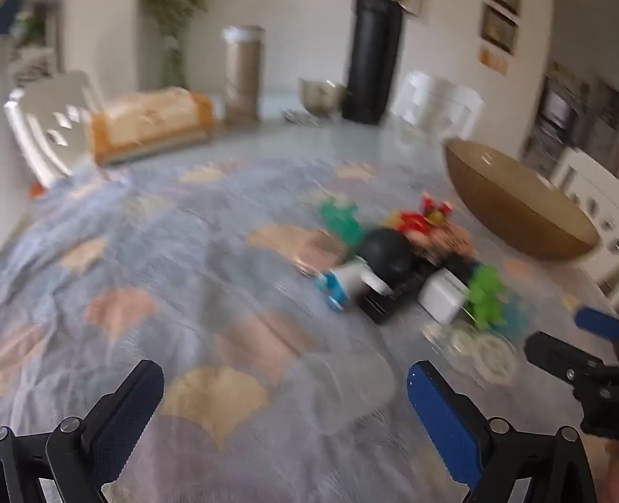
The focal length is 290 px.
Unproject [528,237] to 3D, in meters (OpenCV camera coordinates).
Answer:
(0.230, -0.020, 0.245)

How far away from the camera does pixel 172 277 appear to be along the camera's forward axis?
19.3 centimetres

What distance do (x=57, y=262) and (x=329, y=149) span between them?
0.394 m

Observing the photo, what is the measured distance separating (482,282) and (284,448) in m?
0.158

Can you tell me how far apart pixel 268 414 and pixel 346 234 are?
153mm

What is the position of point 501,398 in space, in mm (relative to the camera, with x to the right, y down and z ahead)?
(136, 96, 151)

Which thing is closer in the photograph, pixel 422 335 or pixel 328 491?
pixel 328 491

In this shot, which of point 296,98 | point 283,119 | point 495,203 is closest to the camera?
point 495,203

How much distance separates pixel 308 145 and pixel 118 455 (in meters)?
0.451

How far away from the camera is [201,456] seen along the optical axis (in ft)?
0.351

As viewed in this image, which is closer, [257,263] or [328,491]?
[328,491]

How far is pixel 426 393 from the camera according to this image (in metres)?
0.087

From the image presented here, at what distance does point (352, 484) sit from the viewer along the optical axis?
108mm

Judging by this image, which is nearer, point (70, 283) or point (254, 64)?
point (70, 283)

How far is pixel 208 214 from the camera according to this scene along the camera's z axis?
0.258 meters

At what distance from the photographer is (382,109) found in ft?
2.007

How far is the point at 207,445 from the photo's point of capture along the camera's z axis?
0.112 m

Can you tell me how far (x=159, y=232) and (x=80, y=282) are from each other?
0.081 meters

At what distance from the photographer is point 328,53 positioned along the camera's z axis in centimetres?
88.3

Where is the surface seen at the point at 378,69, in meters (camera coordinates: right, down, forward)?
(0.158, -0.399, 0.543)

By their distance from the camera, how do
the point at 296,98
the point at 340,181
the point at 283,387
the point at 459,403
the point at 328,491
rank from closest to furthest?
the point at 459,403 → the point at 328,491 → the point at 283,387 → the point at 340,181 → the point at 296,98

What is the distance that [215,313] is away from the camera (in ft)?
0.576

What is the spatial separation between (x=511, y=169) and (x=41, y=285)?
0.636 meters
